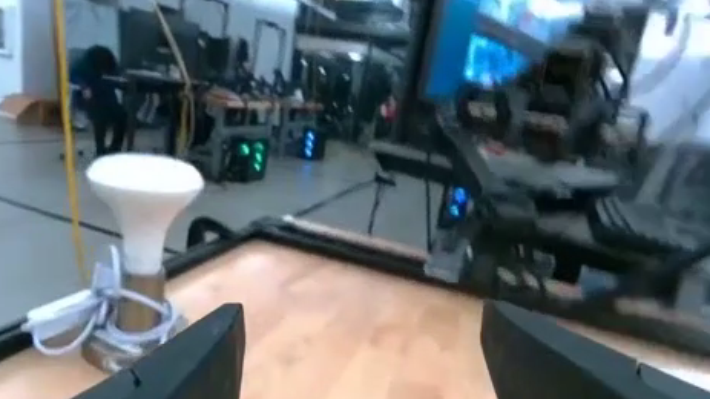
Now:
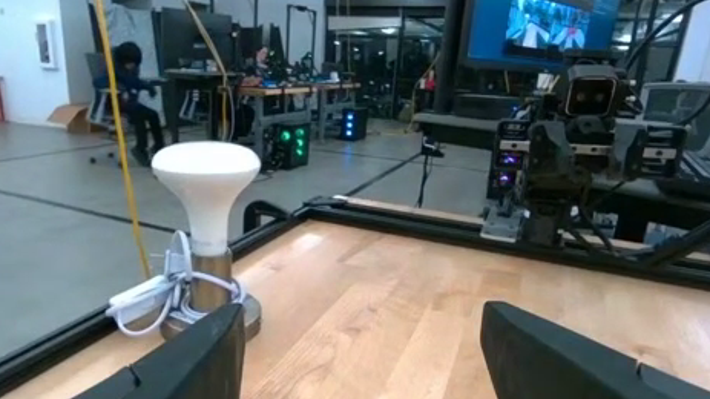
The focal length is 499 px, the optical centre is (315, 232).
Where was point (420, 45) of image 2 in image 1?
[385, 73]
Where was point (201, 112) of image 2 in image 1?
[161, 116]
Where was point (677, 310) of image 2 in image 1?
hidden
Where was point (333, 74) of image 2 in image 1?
[297, 92]
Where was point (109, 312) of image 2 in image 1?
[25, 327]
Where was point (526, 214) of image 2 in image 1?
[469, 251]
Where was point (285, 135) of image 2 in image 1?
[244, 148]
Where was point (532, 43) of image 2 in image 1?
[486, 85]
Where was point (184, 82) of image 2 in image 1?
[145, 84]
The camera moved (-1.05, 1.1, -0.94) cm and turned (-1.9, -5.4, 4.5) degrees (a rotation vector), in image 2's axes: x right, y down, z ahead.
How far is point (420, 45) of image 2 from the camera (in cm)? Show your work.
Same point in image 1: (385, 73)
Lens distortion: small
With the camera's turn undone = (385, 73) rotated by (1.9, 5.4, -4.5) degrees = (421, 45)
Shift in x = 421 - 420 = 1 px, too small to triangulate
Estimated depth ≈ 566.1 cm
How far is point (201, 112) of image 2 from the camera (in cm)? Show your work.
Same point in image 1: (161, 116)
Lens distortion: small
With the camera's turn undone = (161, 116) rotated by (1.9, 5.4, -4.5) degrees = (201, 112)
Shift in x = 201 - 201 = 0 px, too small to triangulate
Estimated depth ≈ 469.7 cm
